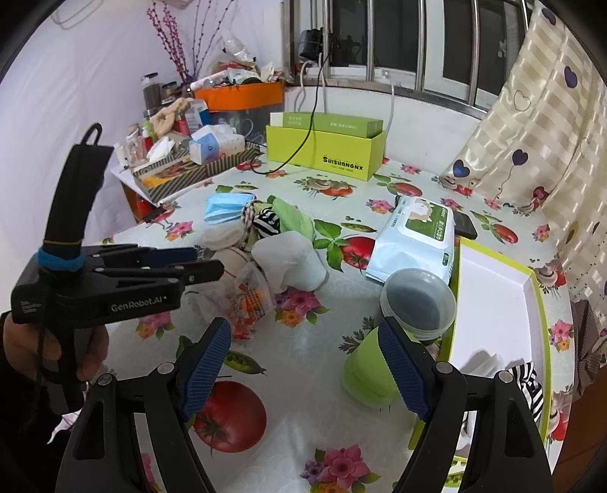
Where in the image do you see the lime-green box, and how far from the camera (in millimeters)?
(326, 153), 481 millimeters

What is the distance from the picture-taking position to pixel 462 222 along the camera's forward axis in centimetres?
35.5

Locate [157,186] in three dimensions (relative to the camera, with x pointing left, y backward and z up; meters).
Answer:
(0.318, -0.420, 0.157)

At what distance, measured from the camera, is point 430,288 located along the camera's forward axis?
186 mm

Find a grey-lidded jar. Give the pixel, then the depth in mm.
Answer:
(417, 299), 183 mm

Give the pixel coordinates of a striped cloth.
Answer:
[529, 383]

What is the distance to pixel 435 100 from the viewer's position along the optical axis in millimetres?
411

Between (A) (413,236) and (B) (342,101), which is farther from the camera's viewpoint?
(B) (342,101)

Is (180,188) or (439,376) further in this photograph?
(180,188)

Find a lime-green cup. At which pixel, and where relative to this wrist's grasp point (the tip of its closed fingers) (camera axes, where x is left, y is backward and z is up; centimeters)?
(366,373), offset (-4.0, -0.6, -3.9)

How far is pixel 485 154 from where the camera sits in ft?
1.252

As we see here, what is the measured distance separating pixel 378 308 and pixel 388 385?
121mm

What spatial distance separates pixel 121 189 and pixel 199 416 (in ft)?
3.786

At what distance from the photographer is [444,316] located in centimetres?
16.5

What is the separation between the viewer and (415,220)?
0.249m

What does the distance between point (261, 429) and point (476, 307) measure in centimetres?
27.5

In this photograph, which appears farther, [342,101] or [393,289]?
[342,101]

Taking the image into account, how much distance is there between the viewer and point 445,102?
1.304ft

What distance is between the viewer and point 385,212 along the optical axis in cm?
38.1

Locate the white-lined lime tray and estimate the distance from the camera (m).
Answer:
(497, 299), 0.235 m

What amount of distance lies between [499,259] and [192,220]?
502 mm

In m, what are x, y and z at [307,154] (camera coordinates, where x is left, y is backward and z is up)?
(-0.011, -0.506, 0.240)
